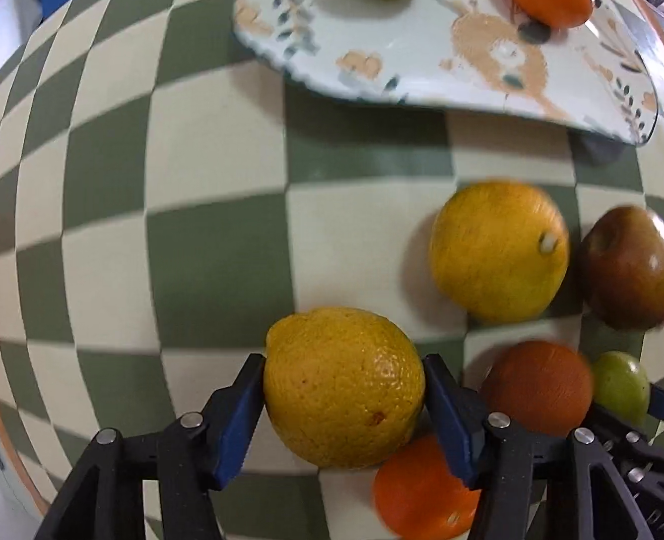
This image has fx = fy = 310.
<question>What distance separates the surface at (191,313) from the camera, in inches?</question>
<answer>That's 5.7 inches.</answer>
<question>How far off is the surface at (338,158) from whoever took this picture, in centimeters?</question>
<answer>That's 13.9 centimeters.</answer>
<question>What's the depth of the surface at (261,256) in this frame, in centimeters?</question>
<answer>The camera is 14.3 centimeters from the surface at (261,256).</answer>
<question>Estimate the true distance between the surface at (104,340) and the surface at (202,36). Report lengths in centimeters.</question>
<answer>The distance is about 19.6 centimeters.</answer>
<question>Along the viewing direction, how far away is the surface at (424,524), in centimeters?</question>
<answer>Its depth is about 9.7 centimeters.</answer>
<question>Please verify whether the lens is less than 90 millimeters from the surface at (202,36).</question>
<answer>No.</answer>
